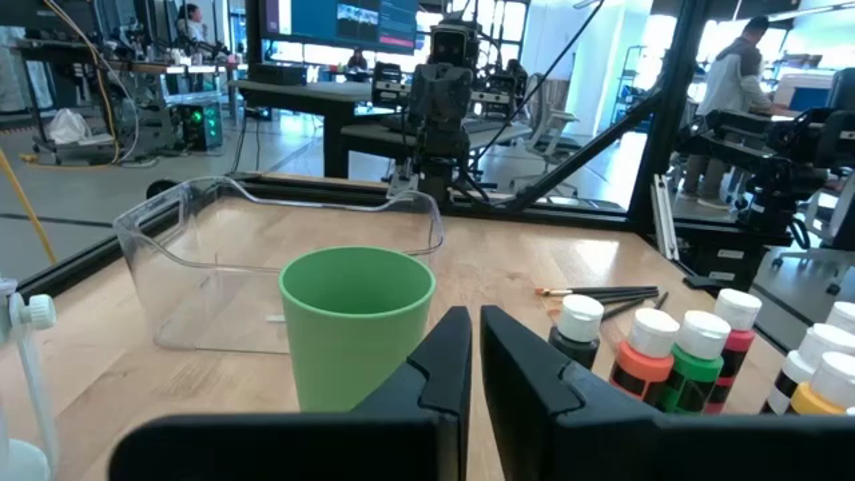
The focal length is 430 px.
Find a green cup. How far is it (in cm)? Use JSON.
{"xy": [357, 325], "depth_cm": 20.6}
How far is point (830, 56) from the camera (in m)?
3.75
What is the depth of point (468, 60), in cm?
55.2
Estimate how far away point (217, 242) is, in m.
0.56
